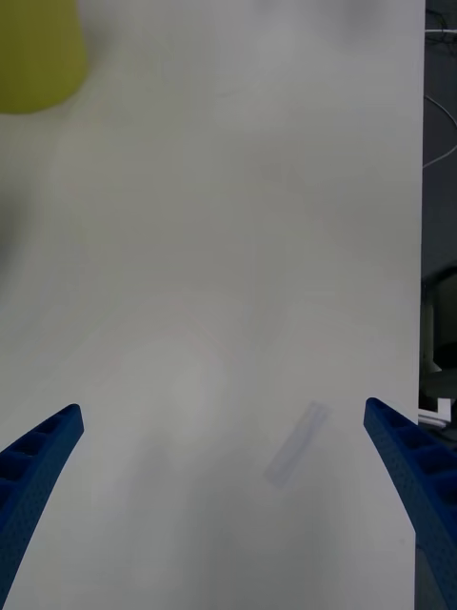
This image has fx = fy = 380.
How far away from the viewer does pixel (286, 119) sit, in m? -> 0.459 m.
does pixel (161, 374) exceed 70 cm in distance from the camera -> No.
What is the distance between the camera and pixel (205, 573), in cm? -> 29.4 cm.
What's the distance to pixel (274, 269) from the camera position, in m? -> 0.389 m.
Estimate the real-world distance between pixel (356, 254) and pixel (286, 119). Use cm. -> 19.5 cm.
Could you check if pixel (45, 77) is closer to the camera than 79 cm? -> Yes.
